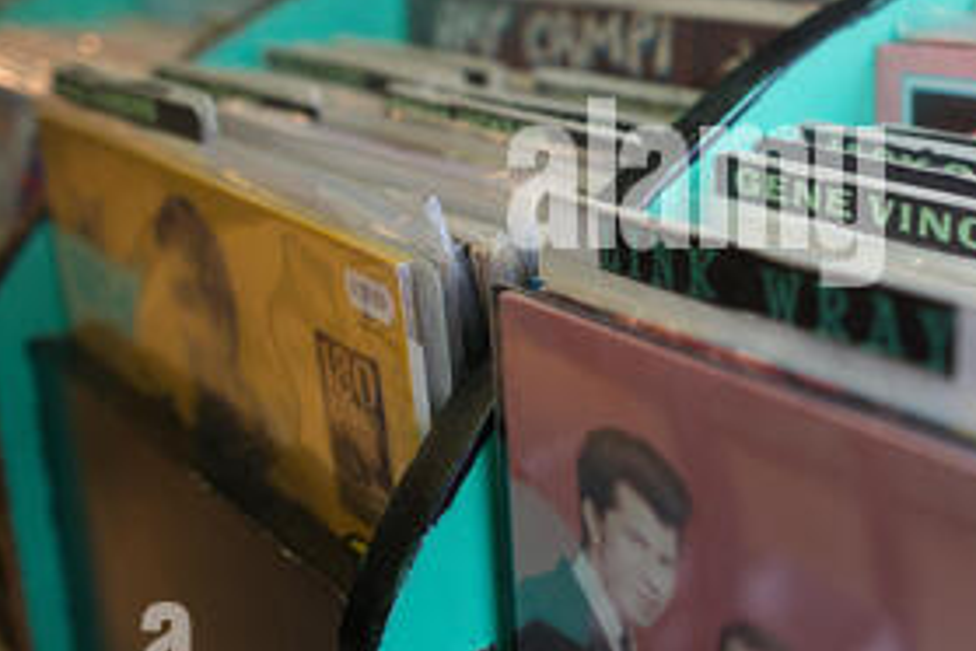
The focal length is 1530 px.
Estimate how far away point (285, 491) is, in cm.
90.1
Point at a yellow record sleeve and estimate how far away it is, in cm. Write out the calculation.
Location: (239, 313)
Edge pixels: (43, 127), (404, 467)
Size in pixels = √((404 − 43)² + (467 − 127)²) = 496 px
True size ≈ 29.0 cm
Depth = focal length × true size / size in pixels = 1530 × 29.0 / 496 = 89.5 cm
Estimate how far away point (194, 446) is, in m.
0.955
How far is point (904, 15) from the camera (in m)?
0.886
